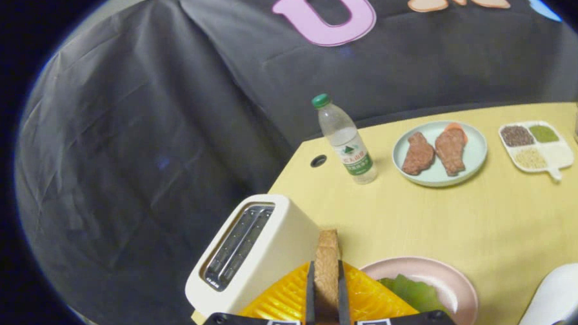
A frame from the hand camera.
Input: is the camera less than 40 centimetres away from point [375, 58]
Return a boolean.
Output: false
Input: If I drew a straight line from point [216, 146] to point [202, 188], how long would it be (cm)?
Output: about 19.5 centimetres
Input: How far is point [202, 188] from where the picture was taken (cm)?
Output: about 71.1 centimetres
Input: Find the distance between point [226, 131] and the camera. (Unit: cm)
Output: about 80.9 centimetres
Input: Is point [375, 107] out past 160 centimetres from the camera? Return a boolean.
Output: false
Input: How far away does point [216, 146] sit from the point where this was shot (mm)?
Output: about 790 millimetres
